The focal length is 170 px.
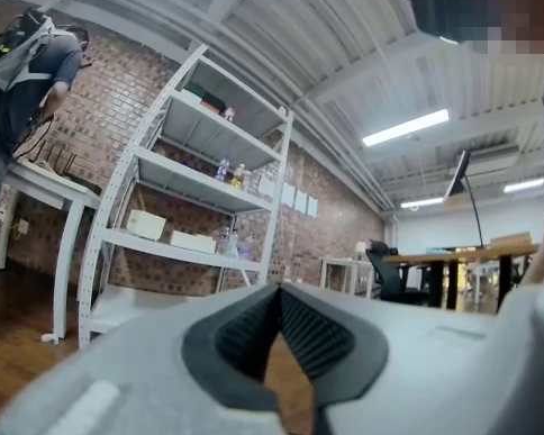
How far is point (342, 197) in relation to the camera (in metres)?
3.216

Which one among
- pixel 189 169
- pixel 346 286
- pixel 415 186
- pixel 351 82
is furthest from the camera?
pixel 415 186

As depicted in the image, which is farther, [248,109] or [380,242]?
[380,242]

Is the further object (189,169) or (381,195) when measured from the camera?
(381,195)

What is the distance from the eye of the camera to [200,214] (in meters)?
1.474

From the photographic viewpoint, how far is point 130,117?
3.513ft

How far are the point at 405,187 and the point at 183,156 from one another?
4813 mm

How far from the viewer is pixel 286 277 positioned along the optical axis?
82.74 inches

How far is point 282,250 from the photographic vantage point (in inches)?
82.47

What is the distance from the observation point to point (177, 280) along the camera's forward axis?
4.240 ft

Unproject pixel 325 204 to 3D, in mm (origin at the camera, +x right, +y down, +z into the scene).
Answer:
(900, -220, 2788)

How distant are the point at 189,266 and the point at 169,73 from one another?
6.465ft

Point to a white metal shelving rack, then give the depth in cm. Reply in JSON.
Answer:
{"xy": [186, 173], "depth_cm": 82.1}

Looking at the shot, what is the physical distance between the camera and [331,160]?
10.075 ft

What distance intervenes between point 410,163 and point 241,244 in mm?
4023

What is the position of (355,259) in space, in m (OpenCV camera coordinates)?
(1.554, 0.795, 2.985)

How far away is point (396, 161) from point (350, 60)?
251.7 centimetres

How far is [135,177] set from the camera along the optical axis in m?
1.086
